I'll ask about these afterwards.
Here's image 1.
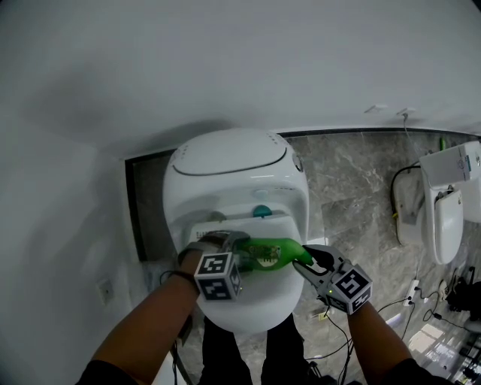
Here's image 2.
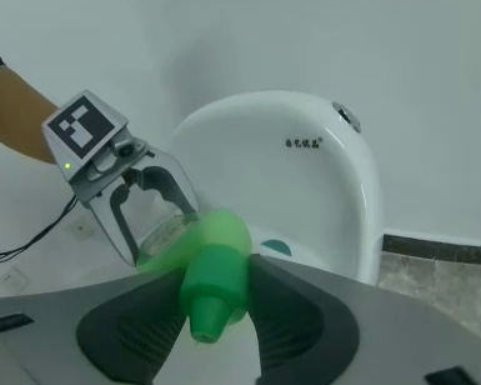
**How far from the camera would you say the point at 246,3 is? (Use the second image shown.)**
0.381 metres.

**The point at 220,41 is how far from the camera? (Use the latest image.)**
0.494 metres.

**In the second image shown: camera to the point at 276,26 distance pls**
0.398 metres.

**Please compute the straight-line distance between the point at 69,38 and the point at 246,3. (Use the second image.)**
0.732 metres.

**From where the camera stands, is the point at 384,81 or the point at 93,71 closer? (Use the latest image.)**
The point at 384,81.

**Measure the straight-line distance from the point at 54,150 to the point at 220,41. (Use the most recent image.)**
0.598 metres.

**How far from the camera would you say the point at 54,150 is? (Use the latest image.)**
0.132 metres.

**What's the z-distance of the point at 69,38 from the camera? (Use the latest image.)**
0.425 metres.

